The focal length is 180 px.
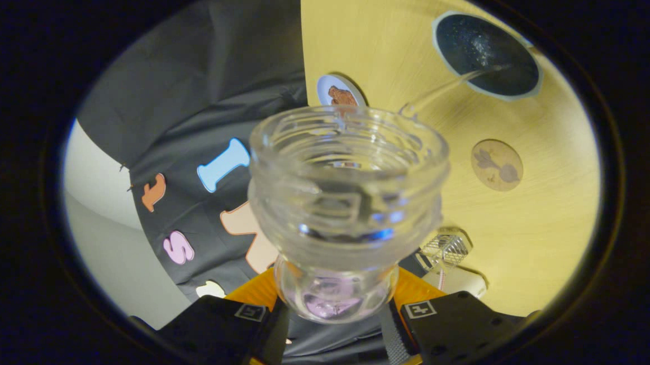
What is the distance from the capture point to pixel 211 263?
673mm

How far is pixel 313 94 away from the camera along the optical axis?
518 millimetres

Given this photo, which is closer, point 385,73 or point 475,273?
point 385,73

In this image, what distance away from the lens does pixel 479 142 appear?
0.172 metres

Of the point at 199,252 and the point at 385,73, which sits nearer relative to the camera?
the point at 385,73

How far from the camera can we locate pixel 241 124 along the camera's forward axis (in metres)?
0.793

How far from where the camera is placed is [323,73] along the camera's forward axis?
0.376 meters

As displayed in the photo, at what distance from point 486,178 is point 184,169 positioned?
3.801ft

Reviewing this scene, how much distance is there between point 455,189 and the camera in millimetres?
265

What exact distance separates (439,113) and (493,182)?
0.455ft

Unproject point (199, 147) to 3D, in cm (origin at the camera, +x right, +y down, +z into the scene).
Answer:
(-66.3, -21.7, 78.9)

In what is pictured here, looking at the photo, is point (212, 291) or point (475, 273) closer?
point (475, 273)

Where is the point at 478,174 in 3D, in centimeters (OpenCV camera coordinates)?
(22.5, -1.6, 20.1)

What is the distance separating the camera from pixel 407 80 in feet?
0.687

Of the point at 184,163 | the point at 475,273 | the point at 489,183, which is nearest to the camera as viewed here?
the point at 489,183

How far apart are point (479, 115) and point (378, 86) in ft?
0.608

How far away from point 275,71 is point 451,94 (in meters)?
0.937

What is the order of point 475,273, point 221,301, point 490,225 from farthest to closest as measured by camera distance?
point 475,273, point 490,225, point 221,301

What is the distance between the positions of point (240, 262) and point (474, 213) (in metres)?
0.843

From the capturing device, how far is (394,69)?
213 mm

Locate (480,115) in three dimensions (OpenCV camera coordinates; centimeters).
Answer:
(18.3, -9.7, 14.5)

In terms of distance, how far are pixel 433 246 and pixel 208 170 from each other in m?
0.945

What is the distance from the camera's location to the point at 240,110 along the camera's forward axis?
0.806m
